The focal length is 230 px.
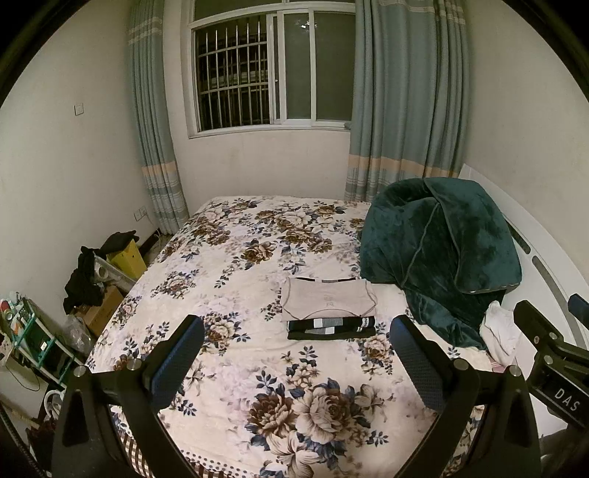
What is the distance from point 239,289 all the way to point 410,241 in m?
0.74

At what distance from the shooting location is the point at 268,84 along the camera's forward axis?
135.3 centimetres

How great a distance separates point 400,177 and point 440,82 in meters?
0.77

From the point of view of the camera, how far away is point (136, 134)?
56.14 inches

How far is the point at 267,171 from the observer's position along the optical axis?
65.67 inches

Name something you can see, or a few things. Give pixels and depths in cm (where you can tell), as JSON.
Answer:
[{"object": "folded black garment", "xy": [331, 328], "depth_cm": 68.3}, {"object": "bed", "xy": [235, 279], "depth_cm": 94.5}, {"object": "white cloth", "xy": [498, 329]}, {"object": "green blanket", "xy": [442, 253], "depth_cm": 79.5}, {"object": "window", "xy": [272, 69]}]

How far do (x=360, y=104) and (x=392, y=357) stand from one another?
135.5 centimetres

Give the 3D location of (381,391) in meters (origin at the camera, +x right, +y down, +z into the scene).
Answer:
(0.267, 0.444, 0.555)

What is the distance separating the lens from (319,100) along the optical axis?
1.35m

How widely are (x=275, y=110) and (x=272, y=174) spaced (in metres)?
0.51

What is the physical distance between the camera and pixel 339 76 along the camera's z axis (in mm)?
1209

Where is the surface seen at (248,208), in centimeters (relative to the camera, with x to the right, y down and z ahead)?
(-30.3, -25.0, 144.0)

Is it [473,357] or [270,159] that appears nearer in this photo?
[473,357]

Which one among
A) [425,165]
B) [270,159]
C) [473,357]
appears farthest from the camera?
[270,159]

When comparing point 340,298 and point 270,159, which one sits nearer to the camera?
point 340,298

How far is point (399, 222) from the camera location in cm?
92.5

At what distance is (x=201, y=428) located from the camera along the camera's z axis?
45.4 centimetres

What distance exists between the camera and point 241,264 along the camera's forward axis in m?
1.02
